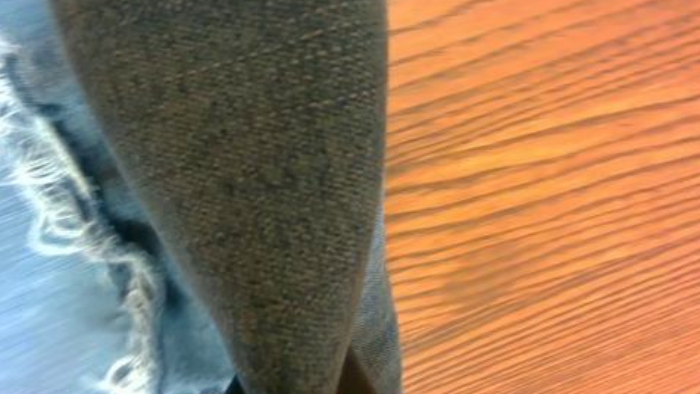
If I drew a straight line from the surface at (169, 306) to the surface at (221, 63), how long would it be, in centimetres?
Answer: 8.6 cm
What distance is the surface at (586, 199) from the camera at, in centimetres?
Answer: 20.3 cm
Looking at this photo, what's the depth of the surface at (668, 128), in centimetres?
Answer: 20.4 cm
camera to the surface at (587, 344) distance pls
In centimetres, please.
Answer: 23.1 cm
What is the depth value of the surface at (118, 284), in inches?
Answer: 6.2 in
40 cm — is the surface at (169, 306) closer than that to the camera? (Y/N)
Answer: Y
